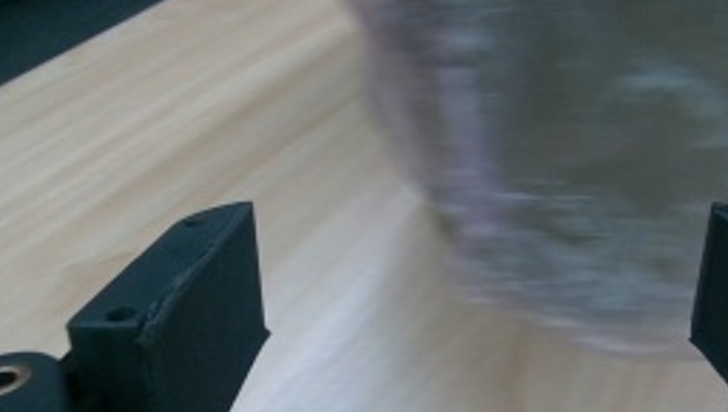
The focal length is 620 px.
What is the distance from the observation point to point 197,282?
0.082 metres

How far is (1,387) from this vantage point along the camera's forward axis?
0.069 metres

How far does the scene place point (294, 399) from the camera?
22.3cm

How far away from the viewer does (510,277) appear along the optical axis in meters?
0.244

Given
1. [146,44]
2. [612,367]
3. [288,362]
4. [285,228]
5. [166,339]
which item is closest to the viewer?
[166,339]

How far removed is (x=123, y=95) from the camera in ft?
1.230

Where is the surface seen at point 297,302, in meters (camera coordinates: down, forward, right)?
(0.039, 0.253, -0.026)

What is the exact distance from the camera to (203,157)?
325 millimetres

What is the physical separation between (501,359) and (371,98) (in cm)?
17.4

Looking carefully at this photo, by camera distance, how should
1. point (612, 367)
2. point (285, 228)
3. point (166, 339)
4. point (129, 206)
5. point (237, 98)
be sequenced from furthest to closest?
point (237, 98), point (129, 206), point (285, 228), point (612, 367), point (166, 339)

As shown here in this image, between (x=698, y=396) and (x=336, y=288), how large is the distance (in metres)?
0.141

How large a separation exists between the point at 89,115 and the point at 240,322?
0.308 metres

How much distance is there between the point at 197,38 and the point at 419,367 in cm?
27.9

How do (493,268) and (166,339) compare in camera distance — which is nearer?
(166,339)

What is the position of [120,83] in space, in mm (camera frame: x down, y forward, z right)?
(-72, 383, -142)

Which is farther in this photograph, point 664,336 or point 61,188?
point 61,188

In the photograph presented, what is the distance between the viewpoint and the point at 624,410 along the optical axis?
7.88 inches

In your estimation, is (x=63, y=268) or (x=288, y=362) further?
(x=63, y=268)

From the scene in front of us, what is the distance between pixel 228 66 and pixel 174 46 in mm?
47

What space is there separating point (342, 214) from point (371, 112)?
7.4 cm

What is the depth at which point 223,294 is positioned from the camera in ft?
0.296

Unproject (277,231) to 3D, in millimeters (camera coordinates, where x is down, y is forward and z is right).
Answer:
(12, 281, -38)

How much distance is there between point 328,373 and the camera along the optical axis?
22.8cm
